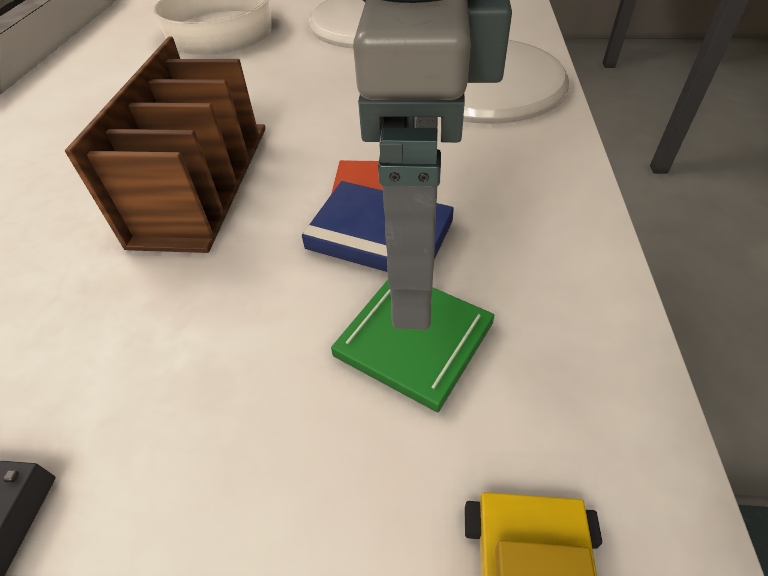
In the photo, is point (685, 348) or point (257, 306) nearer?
point (257, 306)

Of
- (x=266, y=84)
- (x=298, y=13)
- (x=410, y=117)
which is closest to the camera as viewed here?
(x=410, y=117)

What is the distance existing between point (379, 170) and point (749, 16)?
12.180 feet

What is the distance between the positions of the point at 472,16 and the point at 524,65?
61.0 cm

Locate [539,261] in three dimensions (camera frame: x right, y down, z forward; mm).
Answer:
(164, -28, 518)

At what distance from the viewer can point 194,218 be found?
0.529 m

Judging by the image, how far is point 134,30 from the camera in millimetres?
986

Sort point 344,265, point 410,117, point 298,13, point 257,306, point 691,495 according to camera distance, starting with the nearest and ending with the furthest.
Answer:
point 410,117 → point 691,495 → point 257,306 → point 344,265 → point 298,13

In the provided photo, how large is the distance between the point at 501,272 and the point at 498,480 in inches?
8.52

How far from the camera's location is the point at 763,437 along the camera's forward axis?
1.322 meters

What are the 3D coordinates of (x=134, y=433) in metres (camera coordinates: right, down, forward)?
(-0.206, 0.120, 0.406)

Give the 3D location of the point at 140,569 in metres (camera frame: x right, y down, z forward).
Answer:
(-0.168, 0.194, 0.338)

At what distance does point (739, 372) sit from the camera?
145.5 centimetres

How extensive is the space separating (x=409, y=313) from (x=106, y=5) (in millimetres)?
1178

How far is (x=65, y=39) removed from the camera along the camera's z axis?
0.960m

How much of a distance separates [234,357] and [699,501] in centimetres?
38.8

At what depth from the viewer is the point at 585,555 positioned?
0.298m

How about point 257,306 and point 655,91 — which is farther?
point 655,91

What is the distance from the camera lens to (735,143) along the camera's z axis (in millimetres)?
2229

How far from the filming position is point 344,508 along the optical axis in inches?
14.17

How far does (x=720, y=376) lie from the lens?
144.8cm

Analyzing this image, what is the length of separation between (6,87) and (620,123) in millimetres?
2404

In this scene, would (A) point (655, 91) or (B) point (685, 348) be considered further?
(A) point (655, 91)
